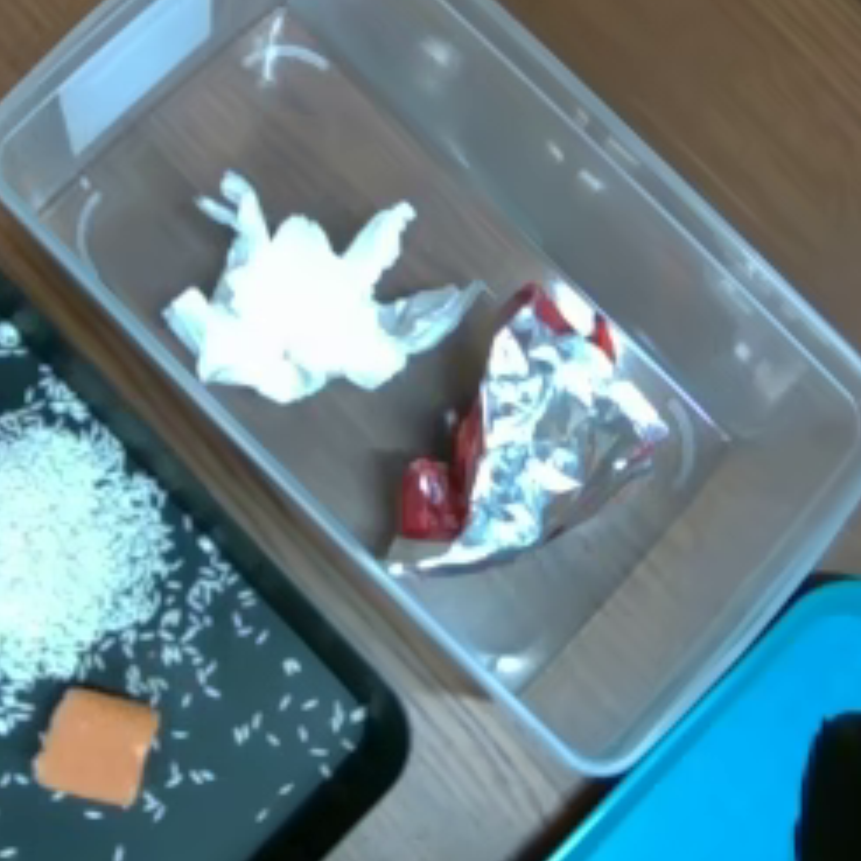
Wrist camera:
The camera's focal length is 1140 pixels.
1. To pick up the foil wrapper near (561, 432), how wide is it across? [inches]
2.7 inches
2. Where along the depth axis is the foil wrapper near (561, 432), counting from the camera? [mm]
443 millimetres
